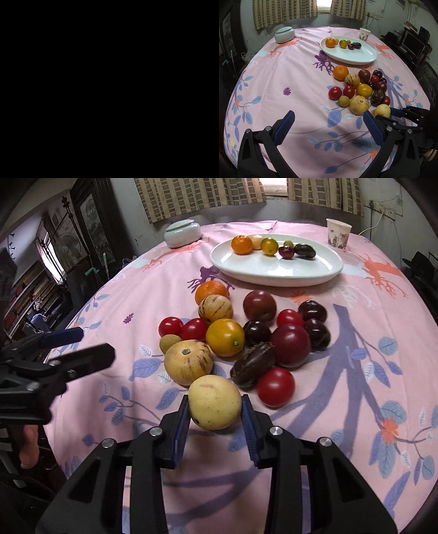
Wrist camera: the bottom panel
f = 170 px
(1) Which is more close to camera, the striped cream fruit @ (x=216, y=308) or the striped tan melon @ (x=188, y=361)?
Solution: The striped tan melon.
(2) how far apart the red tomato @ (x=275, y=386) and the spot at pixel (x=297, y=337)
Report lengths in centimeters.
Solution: 4.7 centimeters.
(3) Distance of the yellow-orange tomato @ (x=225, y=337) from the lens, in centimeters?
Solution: 15.2 centimeters.
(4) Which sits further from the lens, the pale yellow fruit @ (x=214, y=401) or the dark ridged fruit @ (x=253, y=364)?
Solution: The dark ridged fruit.
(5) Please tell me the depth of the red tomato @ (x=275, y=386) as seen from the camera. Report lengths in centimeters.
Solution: 11.9 centimeters.
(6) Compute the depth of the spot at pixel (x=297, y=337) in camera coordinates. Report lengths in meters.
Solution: 0.130 meters.
